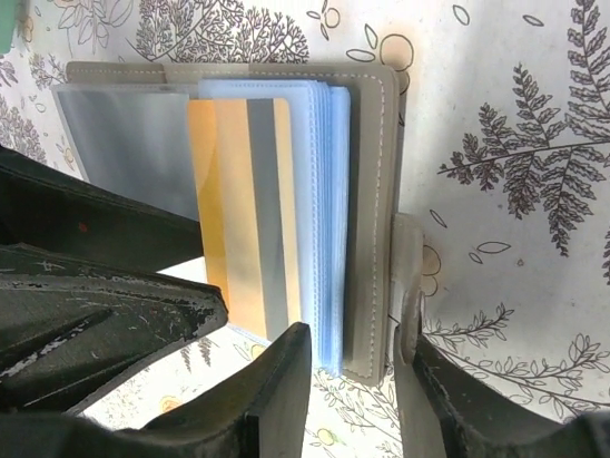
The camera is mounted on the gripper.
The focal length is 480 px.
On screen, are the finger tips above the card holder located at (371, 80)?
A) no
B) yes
A) no
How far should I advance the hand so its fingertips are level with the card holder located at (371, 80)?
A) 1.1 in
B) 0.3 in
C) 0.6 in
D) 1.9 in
D) 1.9 in
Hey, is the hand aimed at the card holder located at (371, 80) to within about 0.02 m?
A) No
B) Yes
A) No
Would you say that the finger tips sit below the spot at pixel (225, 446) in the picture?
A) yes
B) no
B) no
